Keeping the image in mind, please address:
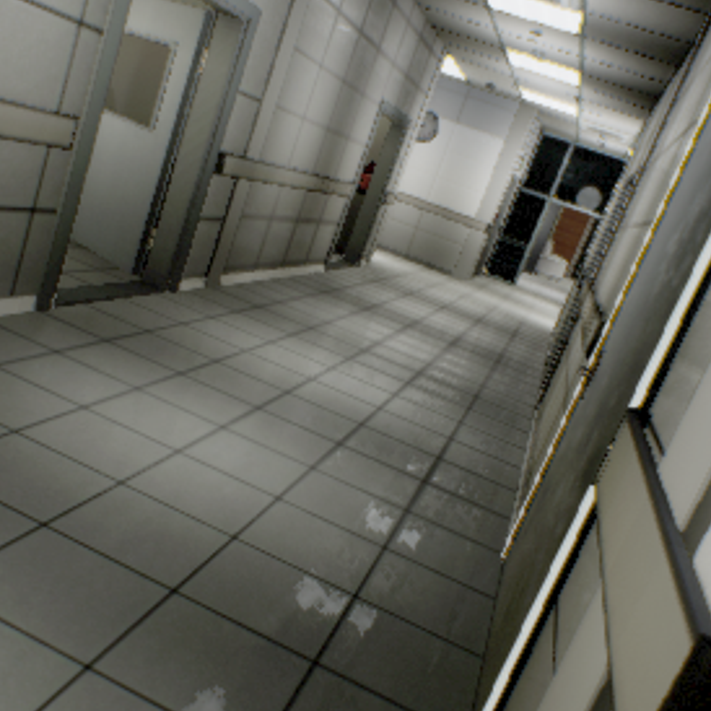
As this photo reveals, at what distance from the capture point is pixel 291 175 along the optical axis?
8.04m

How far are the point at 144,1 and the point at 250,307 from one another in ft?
8.27

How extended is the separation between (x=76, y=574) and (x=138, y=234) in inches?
170

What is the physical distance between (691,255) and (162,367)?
322 cm

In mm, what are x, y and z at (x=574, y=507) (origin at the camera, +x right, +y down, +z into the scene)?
(579, 410, 2239)

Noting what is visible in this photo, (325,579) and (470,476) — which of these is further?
(470,476)

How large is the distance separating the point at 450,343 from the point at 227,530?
594 cm

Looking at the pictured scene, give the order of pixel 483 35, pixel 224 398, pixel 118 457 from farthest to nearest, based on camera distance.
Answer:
pixel 483 35
pixel 224 398
pixel 118 457

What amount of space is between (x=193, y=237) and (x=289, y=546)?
3858 mm

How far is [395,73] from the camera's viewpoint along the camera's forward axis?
10.3m

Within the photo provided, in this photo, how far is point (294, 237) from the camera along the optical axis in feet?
29.5

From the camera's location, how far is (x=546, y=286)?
22599mm

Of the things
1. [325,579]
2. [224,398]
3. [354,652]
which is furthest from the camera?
[224,398]

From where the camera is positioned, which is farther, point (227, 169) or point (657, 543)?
point (227, 169)

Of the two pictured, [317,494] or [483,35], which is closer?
[317,494]

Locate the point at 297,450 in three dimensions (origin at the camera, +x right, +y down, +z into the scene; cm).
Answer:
(-31, 49, 419)

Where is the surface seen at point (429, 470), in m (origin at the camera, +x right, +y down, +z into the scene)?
(0.40, 0.65, 4.63)

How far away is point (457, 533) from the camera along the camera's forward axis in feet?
12.8

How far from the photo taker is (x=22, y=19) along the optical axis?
12.7 feet

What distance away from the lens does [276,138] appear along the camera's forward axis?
743 cm

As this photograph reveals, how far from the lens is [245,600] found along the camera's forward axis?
269 centimetres

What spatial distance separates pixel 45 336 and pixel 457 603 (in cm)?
267

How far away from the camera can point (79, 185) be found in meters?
4.76
